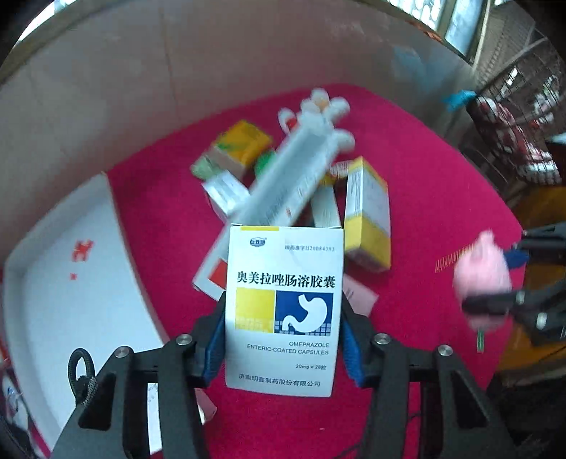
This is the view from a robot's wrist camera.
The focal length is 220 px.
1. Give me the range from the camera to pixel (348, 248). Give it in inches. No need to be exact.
7 inches
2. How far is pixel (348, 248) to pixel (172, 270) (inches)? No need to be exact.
7 inches
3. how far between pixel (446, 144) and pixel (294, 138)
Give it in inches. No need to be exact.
16 inches
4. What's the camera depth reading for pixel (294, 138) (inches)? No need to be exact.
8 inches
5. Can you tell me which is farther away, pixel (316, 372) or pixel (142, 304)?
Pixel (142, 304)
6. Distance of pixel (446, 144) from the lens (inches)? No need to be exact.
15 inches
